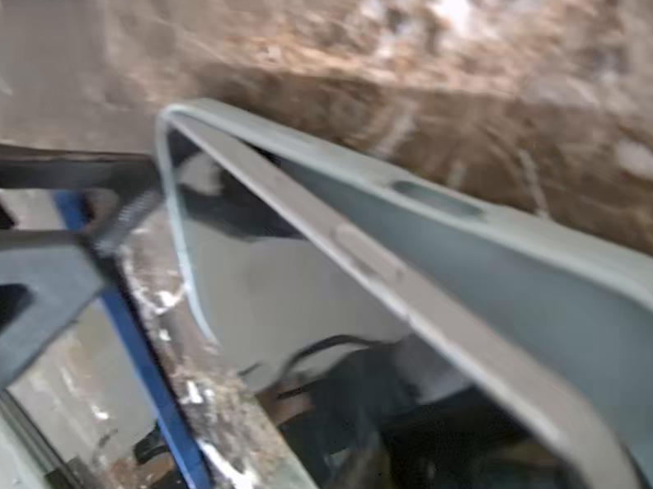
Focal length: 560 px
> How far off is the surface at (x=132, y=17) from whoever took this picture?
Close to 18.9 cm.
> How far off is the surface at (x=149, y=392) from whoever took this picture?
Close to 27.3 cm.
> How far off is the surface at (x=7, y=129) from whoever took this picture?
Close to 34.3 cm.
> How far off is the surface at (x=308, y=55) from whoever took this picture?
Close to 12.8 cm.
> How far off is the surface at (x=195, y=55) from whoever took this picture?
Close to 16.7 cm.
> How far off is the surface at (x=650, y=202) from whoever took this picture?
Close to 7.5 cm.
